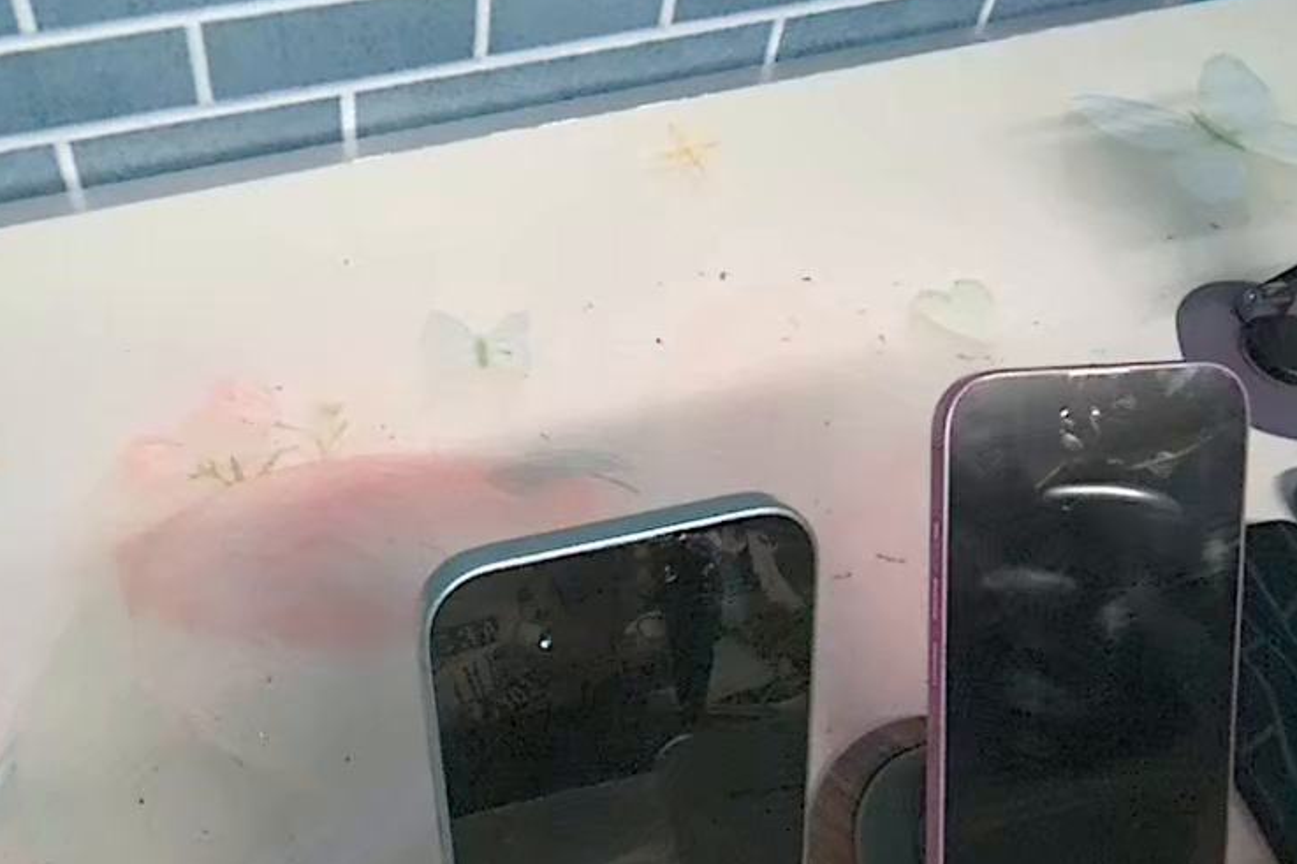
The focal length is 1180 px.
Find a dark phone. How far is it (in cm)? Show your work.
Pixel: (1086, 488)
Endpoints: (932, 693), (1233, 698)
Span in pixels = √((1233 − 932)² + (698 − 693)²) = 301 px
True span ≈ 7.1 cm
Distance = focal length × true span / span in pixels = 1180 × 7.1 / 301 = 27.8 cm
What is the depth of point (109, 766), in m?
0.350
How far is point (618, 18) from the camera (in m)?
0.530
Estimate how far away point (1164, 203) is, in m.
0.516
